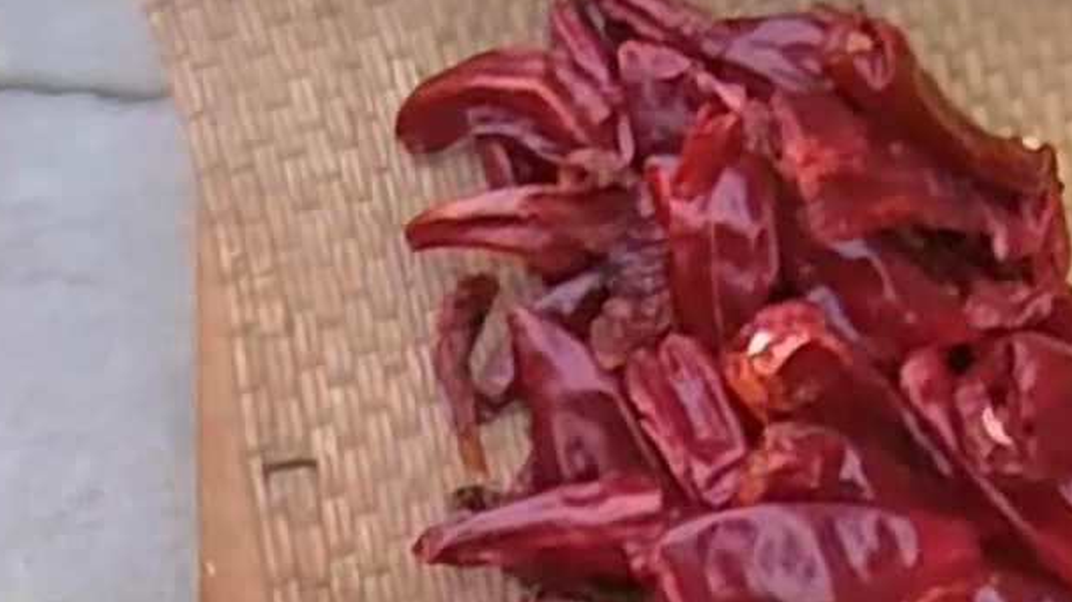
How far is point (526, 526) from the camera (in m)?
0.366
